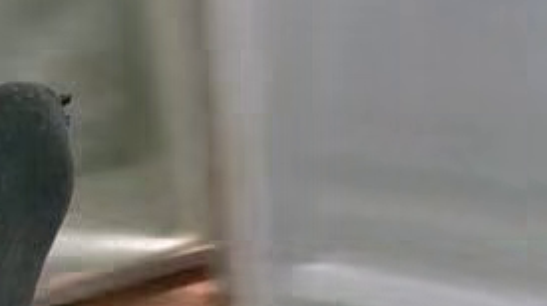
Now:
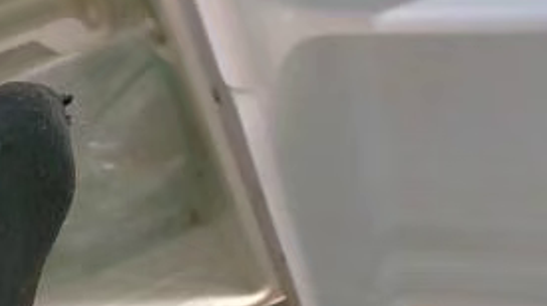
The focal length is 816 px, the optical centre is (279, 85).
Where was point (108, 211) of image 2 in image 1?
hidden
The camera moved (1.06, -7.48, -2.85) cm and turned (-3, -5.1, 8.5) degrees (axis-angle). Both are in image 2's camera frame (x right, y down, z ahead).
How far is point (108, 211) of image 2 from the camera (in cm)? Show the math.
In image 1: hidden, so can't triangulate
Depth by eye ≈ 63.5 cm
